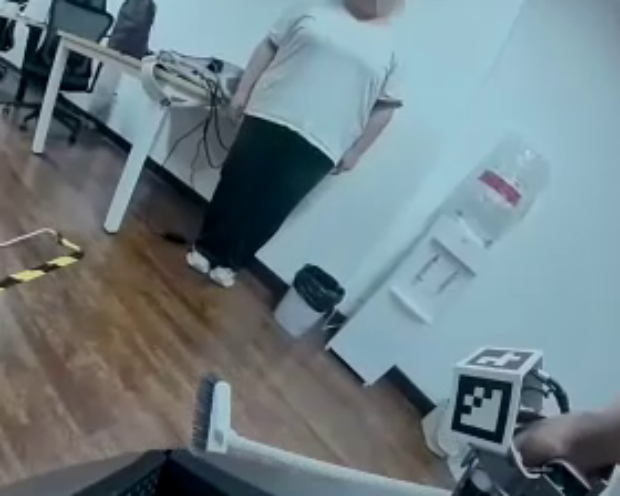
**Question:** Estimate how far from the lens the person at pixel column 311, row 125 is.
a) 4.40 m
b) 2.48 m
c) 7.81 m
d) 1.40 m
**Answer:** d

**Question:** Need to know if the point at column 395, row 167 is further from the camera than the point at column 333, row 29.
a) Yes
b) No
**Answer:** a

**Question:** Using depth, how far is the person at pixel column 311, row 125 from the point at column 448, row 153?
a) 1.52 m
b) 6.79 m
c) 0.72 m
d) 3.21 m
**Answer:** c

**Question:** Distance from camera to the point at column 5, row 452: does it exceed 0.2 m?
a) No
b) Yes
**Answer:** b

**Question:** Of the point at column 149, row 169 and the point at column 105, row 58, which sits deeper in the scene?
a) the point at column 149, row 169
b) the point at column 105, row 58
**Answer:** a

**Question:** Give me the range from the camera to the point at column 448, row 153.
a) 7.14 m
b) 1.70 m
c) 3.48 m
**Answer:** b

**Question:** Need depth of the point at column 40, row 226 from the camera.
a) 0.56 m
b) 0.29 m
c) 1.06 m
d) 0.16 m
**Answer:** c

